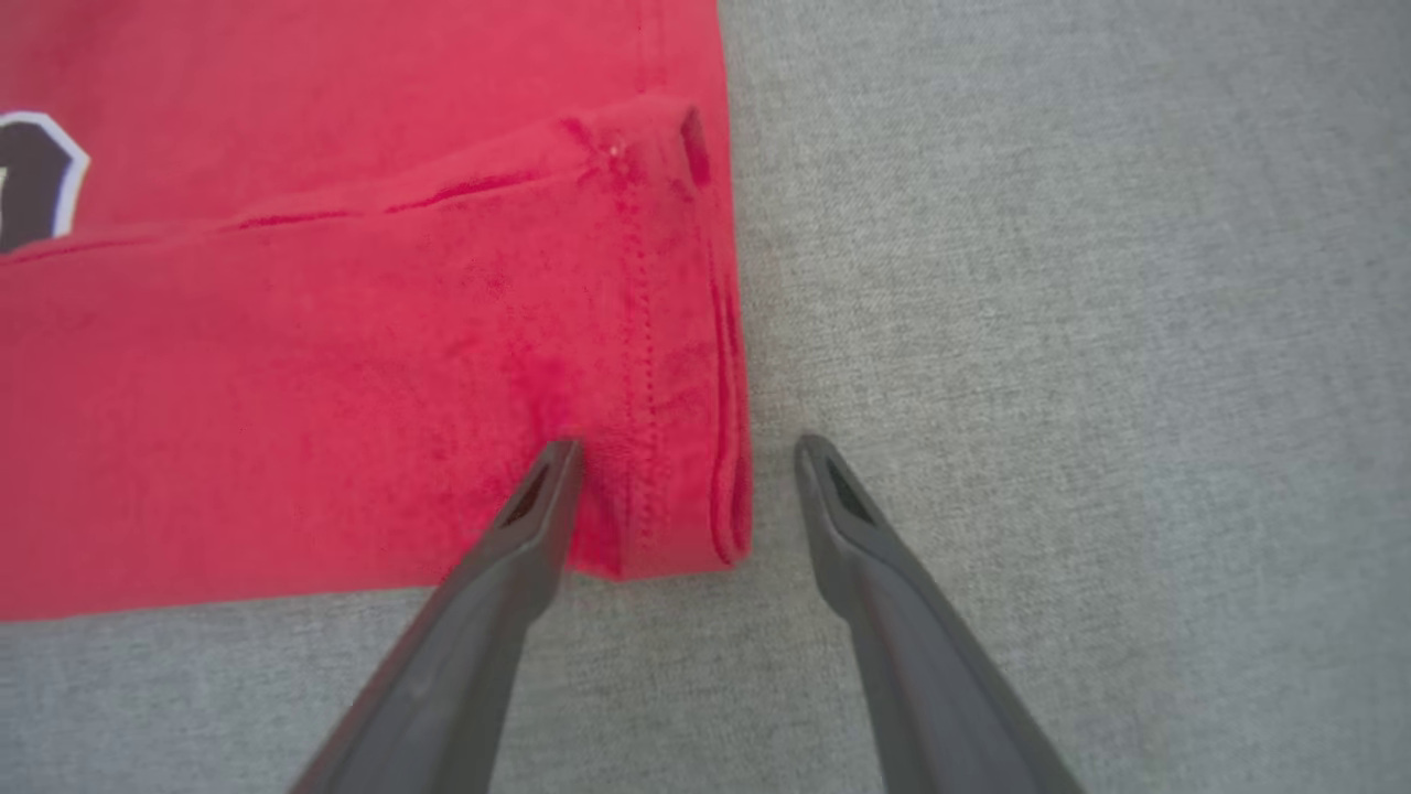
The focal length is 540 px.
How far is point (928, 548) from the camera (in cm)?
10.3
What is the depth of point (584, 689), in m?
0.104
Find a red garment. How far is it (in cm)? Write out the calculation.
Location: (301, 371)
Opposite edges: (350, 187), (377, 587)
Apparent size = √((377 - 350)² + (587 - 187)²) = 401 px
Real size ≈ 8.4 cm
Distance = focal length × real size / apparent size = 540 × 8.4 / 401 = 11.3 cm
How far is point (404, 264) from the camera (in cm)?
10.8
